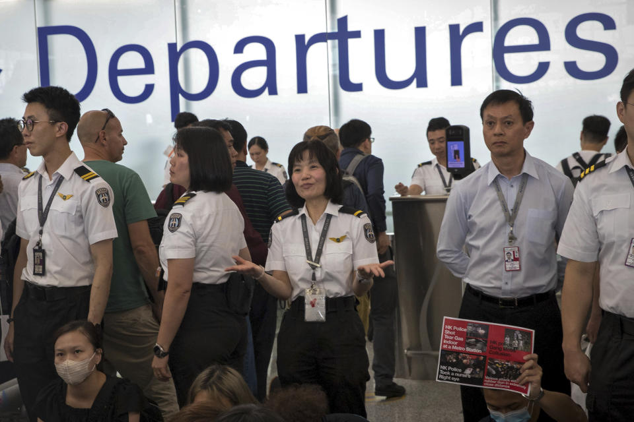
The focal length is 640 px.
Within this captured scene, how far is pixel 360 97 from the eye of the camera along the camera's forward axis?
7.68 metres

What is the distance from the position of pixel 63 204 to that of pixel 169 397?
3.70 feet

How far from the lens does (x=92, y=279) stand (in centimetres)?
261

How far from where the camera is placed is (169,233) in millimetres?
2428

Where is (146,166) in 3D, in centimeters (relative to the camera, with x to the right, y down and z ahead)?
(-222, -58, 838)

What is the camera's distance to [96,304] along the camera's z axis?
2500mm

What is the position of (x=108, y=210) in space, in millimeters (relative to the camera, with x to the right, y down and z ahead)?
(-834, -1, 2572)

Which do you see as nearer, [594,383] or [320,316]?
[594,383]

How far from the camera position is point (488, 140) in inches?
103

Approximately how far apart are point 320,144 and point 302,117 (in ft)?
17.5

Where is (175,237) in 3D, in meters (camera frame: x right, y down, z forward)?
(-0.53, 0.10, 2.40)

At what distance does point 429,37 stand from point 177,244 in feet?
18.9

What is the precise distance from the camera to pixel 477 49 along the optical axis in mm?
7344

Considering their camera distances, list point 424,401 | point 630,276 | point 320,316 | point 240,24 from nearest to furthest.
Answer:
1. point 630,276
2. point 320,316
3. point 424,401
4. point 240,24

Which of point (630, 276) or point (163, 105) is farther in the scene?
point (163, 105)

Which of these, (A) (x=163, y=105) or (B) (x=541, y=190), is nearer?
(B) (x=541, y=190)

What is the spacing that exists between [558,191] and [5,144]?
10.1 ft

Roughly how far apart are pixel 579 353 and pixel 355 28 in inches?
242

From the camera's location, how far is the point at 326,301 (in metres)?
2.50

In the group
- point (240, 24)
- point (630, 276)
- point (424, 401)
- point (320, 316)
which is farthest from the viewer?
point (240, 24)

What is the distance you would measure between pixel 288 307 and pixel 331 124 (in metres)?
5.38

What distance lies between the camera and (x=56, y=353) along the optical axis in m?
2.42

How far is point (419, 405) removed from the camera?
12.9 feet
